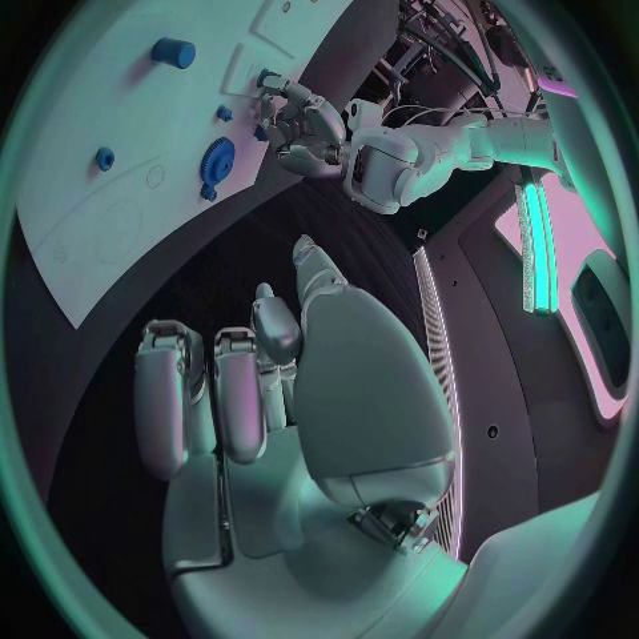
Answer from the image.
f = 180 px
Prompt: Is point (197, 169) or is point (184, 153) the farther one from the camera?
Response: point (197, 169)

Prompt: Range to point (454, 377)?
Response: 125.3 cm

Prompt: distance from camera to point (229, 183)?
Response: 28.2 cm

